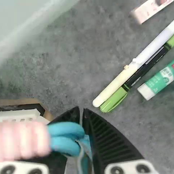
Seen from the camera, the green pen located at (113,99) lies at a depth of 8.2 inches.
Looking through the camera, the small pinkish box located at (151,8) is about 6.7 inches away.
The distance from the camera to the pale pen located at (144,60) is 7.6 inches.
The range from the camera to the point at (42,84) is 8.2 inches.
The camera sees the point at (164,27) at a depth of 7.5 inches.
Of the point at (102,131) and the glue stick located at (165,74), the one sitting further away is the glue stick located at (165,74).
The actual distance between the green pen located at (113,99) and the pale pen located at (144,60) is close to 2.4 inches.
The distance between the camera and the point at (19,47) comes out to 7.6 inches.
